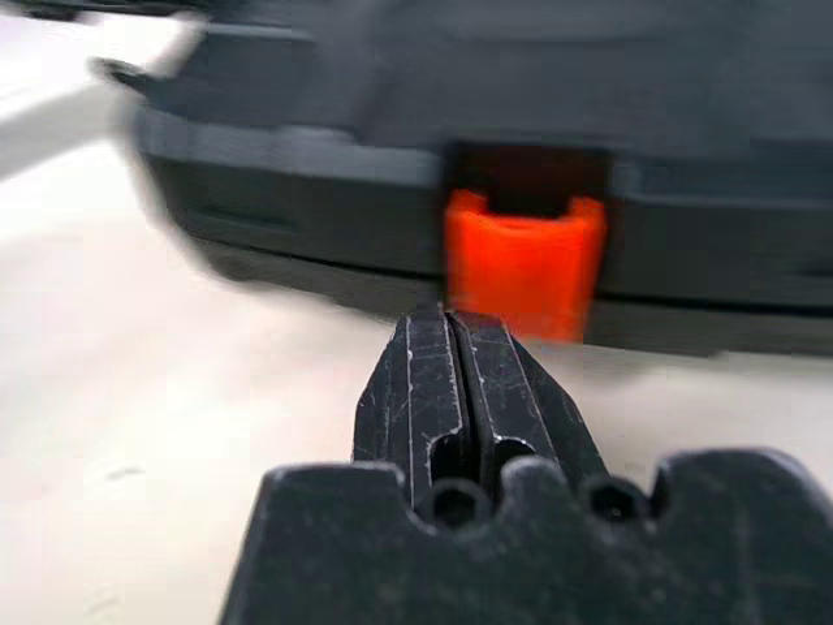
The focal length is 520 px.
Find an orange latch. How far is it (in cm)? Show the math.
Pixel: (518, 270)
Edges: (448, 261), (596, 270)
Size in the image = √((596 - 448)² + (270 - 261)²) = 148 px
Real size ≈ 3.0 cm
Depth = focal length · real size / size in the image = 520 · 3.0 / 148 = 10.5 cm
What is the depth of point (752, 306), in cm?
10.5
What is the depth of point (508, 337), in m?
0.09
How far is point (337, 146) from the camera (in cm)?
11.1
